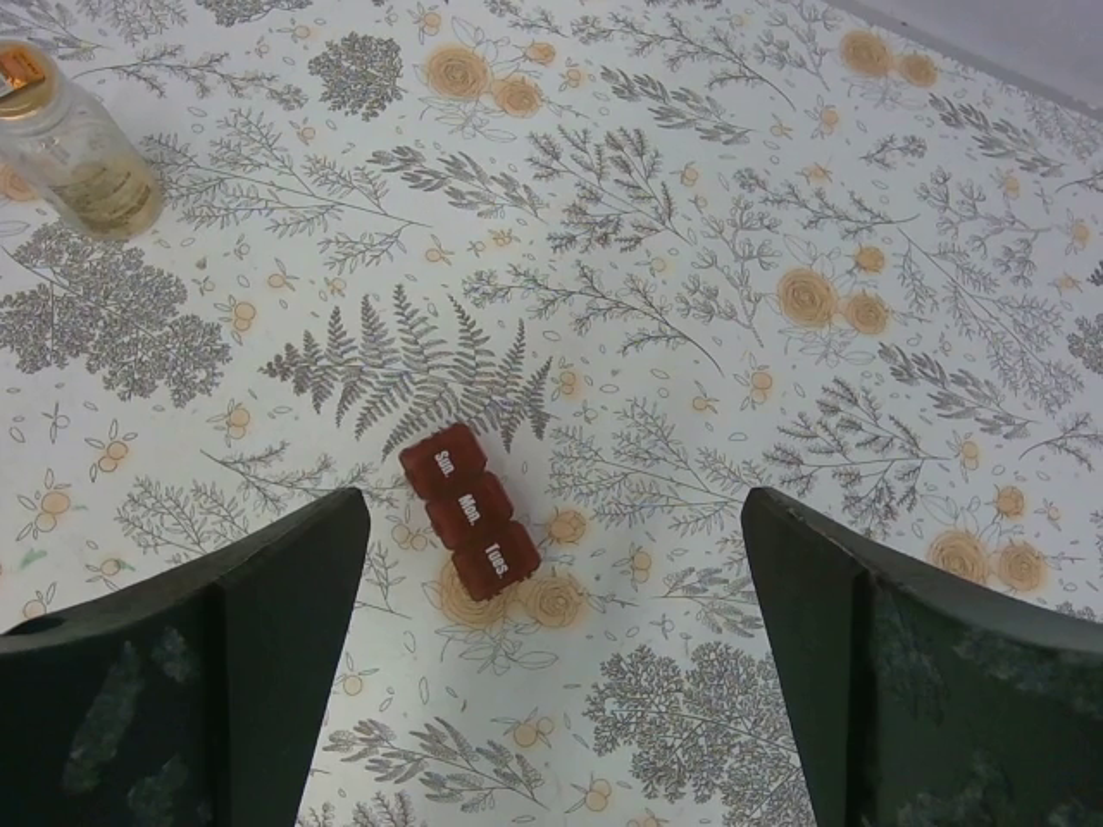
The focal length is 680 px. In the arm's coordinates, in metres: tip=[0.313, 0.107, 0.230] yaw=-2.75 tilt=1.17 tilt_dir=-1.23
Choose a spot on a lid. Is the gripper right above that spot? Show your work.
Lid: at (31, 69)
Spot straight below the gripper: (504, 575)
Gap right in the image ≈ -0.209 m
Gap up in the image ≈ 0.201 m
Image right, in the arm's axes = (cos(yaw), sin(yaw)) = (cos(-2.75), sin(-2.75)) = (-0.924, -0.382)
Image up, in the arm's axes = (-sin(yaw), cos(yaw)) = (0.382, -0.924)
Move = gap right · image right + gap up · image up = -0.209 · (-0.924, -0.382) + 0.201 · (0.382, -0.924) = (0.270, -0.106) m
Goal = tip + move = (0.313, 0.107) + (0.270, -0.106) = (0.583, 0.001) m
Distance to move = √(0.270² + (-0.106)²) = 0.290 m
Lined up (within 0.02 m)? 0.290 ≥ 0.02, so no
